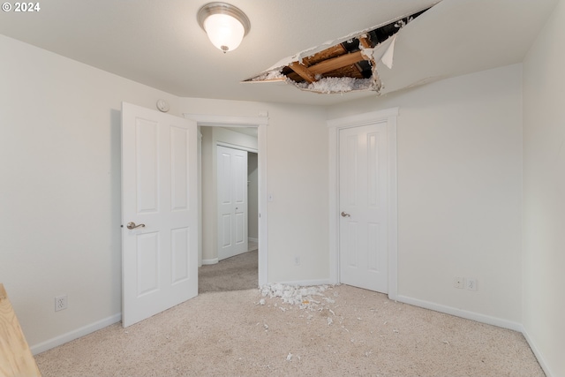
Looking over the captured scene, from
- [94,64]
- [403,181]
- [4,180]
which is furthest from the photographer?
[403,181]

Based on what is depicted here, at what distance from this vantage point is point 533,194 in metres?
1.87

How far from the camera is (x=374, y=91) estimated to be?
2.64 meters

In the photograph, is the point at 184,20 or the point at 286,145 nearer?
the point at 184,20

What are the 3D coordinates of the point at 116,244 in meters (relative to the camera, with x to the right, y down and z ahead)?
(-1.50, 0.50, 2.34)

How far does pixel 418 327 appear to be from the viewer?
2.18 meters

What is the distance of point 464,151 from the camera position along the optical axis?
2.33m

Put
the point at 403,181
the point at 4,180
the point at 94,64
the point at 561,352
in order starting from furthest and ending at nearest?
1. the point at 403,181
2. the point at 94,64
3. the point at 4,180
4. the point at 561,352

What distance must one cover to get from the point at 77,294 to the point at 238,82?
2273mm

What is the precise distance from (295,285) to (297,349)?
3.91 feet

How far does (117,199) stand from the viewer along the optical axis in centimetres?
234

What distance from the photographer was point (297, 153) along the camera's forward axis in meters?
3.14

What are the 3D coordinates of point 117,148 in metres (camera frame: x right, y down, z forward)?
(-1.50, -0.36, 2.35)

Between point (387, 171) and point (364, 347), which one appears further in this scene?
point (387, 171)

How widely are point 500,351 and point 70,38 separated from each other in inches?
147

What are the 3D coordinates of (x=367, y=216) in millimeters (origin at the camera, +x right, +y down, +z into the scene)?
(995, 330, 3010)

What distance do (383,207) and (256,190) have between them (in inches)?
127

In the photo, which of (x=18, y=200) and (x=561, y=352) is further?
(x=18, y=200)

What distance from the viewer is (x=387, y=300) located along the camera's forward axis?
2705 millimetres

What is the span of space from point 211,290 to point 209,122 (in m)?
1.95

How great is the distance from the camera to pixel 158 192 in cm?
247

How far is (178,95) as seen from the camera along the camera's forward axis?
9.35ft

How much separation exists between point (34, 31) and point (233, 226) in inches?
136
